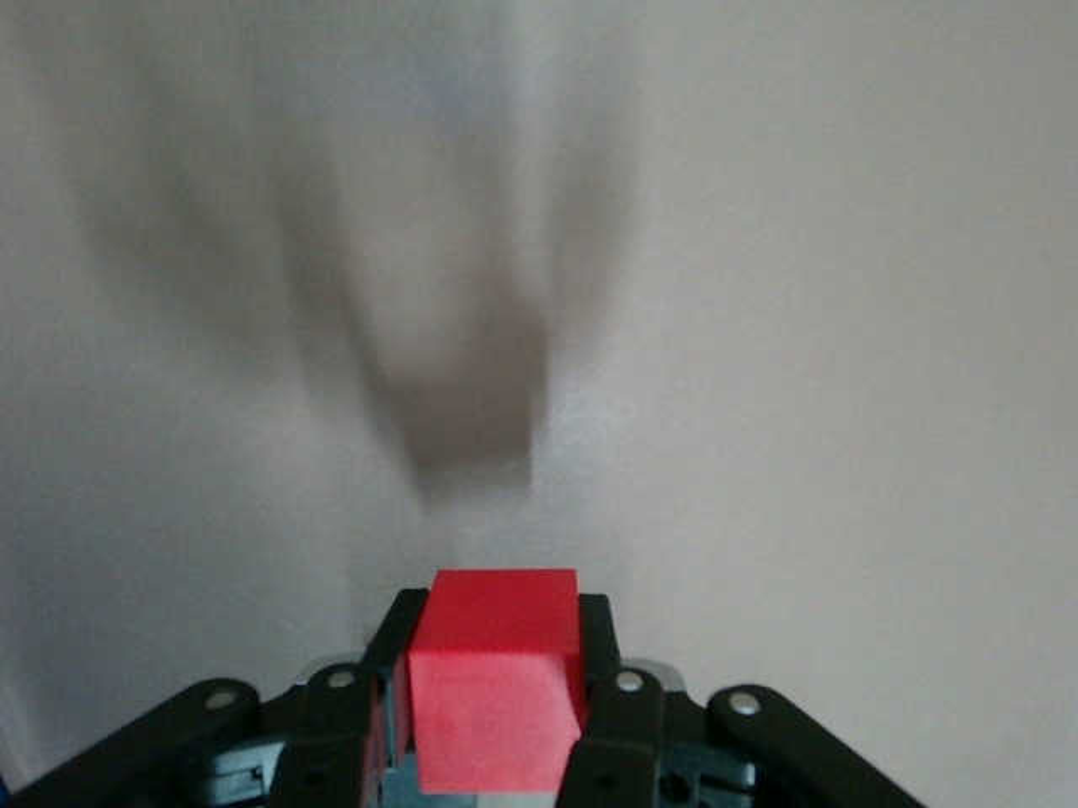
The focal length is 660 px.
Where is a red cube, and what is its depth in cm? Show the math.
Location: (496, 647)
Endpoints: (411, 680), (581, 680)
Size in pixels = 581 − 411 = 170 px
True size ≈ 3.3 cm
Depth = focal length × true size ÷ size in pixels = 660 × 3.3 ÷ 170 = 12.8 cm
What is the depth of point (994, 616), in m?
0.26
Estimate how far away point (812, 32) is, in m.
0.16
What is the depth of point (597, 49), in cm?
15.5
